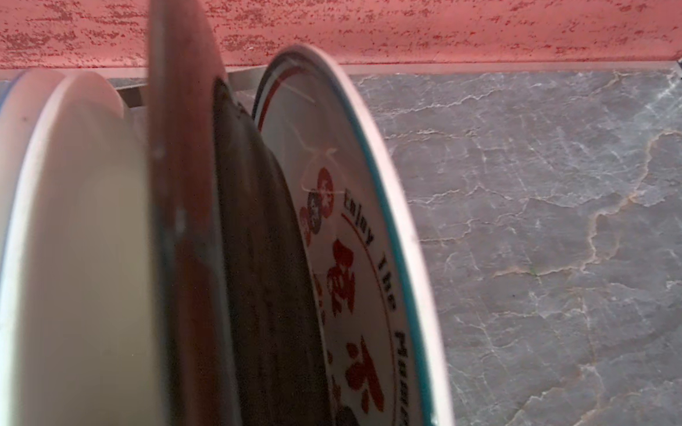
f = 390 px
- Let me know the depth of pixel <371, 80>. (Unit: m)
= 0.370
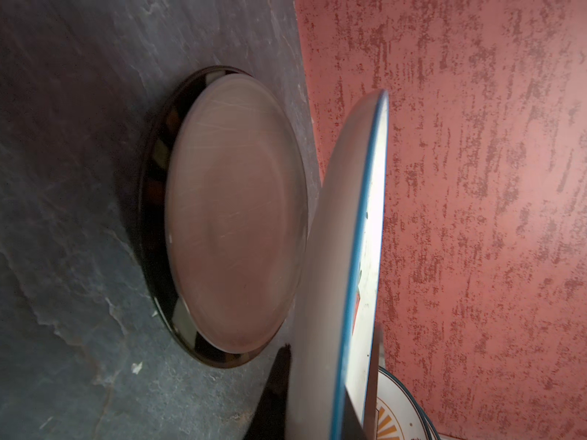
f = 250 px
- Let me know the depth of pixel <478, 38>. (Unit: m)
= 0.329
